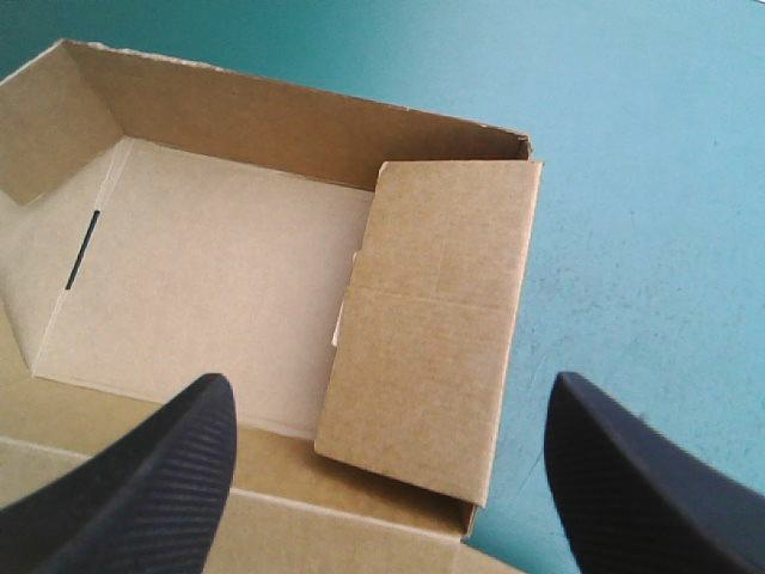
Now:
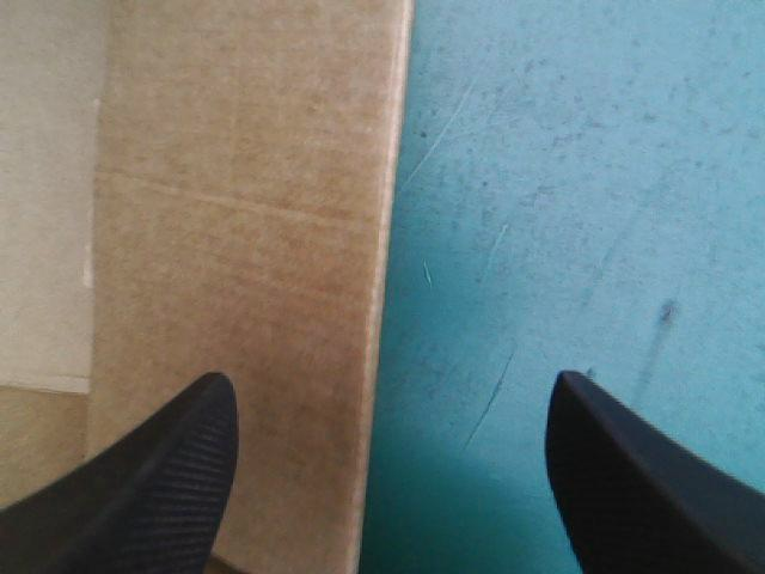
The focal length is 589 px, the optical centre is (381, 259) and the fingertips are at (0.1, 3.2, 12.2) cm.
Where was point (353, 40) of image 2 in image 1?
[505, 237]
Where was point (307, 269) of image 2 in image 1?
[475, 330]
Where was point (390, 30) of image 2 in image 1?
[523, 235]
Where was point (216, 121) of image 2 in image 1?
[429, 265]
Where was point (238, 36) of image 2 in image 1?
[446, 231]
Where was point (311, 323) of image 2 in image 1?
[475, 355]
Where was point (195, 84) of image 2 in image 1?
[419, 249]
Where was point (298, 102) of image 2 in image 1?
[475, 259]
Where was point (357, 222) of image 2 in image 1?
[503, 310]
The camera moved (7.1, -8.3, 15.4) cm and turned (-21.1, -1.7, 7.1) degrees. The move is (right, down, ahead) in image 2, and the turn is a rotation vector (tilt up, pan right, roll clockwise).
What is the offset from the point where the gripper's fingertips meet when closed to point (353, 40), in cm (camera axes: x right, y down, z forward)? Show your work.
Same point in image 1: (505, 237)
Lens distortion: small
Corrected for the turn = (505, 237) rotated by (21.1, 1.7, -7.1) degrees = (517, -13)
Disparity in x = 517 - 353 = 164 px
Pixels from centre = 517 - 381 = 136 px
Depth = (focal length * move right - pixels from centre * move ahead) / disparity = (589 * 7.1 - 136 * 15.4) / 164 = (4181.9 - 2094.4) / 164 = 2087.5 / 164 = 12.7 cm
Right of the camera = (x - centre x) * depth / focal length = (353 - 381) * 12.7 / 589 = -0.6 cm
Down from the camera = (y - centre y) * depth / focal length = (40 - 259) * 12.7 / 589 = -4.7 cm
Offset = (right, down, depth) - fingertips = (-0.6, -4.7, 12.7) - (0.1, 3.2, 12.2) = (-0.7, -7.9, 0.5) cm
Between the fingers? no
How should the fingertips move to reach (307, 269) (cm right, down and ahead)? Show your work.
Same point in image 1: (475, 330)
Lens distortion: small
Corrected for the turn = (475, 330) rotated by (21.1, 1.7, -7.1) degrees = (491, 96)
Disparity in x = 491 - 307 = 184 px
Pixels from centre = 491 - 381 = 110 px
Depth = (focal length * move right - pixels from centre * move ahead) / disparity = (589 * 7.1 - 110 * 15.4) / 184 = (4181.9 - 1694) / 184 = 2487.9 / 184 = 13.5 cm
Right of the camera = (x - centre x) * depth / focal length = (307 - 381) * 13.5 / 589 = -1.7 cm
Down from the camera = (y - centre y) * depth / focal length = (269 - 259) * 13.5 / 589 = 0.2 cm
Offset = (right, down, depth) - fingertips = (-1.7, 0.2, 13.5) - (0.1, 3.2, 12.2) = (-1.8, -3.0, 1.3) cm
Between the fingers? no
